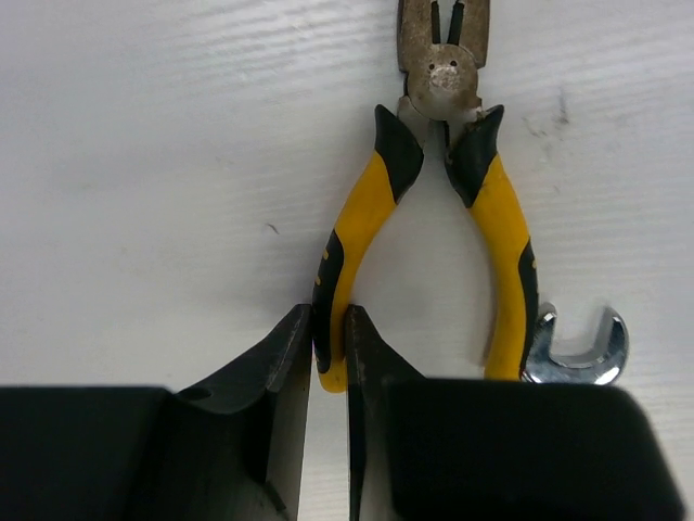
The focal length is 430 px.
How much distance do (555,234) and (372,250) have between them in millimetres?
61

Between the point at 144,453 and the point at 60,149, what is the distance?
0.439 ft

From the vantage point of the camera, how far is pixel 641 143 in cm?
12.8

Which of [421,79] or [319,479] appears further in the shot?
[319,479]

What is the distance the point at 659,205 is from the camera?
0.442 ft

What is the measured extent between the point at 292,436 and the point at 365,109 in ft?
0.304

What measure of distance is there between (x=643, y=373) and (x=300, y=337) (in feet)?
0.439

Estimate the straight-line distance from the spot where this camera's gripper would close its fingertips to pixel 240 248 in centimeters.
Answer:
3.8

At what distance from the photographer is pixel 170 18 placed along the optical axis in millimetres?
119

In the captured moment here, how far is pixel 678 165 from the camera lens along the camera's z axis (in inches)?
5.12

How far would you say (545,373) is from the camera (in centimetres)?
15.3

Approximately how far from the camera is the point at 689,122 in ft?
0.412

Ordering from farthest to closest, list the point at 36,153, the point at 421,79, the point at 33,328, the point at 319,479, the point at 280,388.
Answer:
the point at 319,479
the point at 33,328
the point at 36,153
the point at 421,79
the point at 280,388

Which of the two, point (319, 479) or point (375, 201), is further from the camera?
point (319, 479)

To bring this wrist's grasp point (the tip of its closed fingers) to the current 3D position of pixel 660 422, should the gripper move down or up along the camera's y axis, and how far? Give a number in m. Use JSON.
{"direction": "down", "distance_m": 0.044}

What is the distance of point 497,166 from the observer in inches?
4.68

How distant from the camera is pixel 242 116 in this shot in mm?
128

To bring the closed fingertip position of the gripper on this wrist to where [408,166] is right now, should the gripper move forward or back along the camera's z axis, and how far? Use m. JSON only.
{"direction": "back", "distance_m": 0.029}

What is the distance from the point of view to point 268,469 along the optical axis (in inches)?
2.61

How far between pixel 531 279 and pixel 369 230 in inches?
2.09

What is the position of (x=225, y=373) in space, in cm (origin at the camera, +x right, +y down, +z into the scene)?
(-2.4, 2.2, 8.6)

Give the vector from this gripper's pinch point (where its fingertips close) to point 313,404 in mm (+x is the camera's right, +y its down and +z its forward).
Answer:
(-5, 36, 15)

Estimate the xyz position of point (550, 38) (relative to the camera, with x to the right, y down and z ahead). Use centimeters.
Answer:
(5.9, -6.5, 11.9)

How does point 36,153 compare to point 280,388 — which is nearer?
point 280,388

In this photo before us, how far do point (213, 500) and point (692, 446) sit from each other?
20.1cm

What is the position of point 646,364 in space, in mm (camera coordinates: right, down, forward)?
(113, 36, 156)

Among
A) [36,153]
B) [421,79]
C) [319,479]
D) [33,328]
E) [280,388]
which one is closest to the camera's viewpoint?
[280,388]
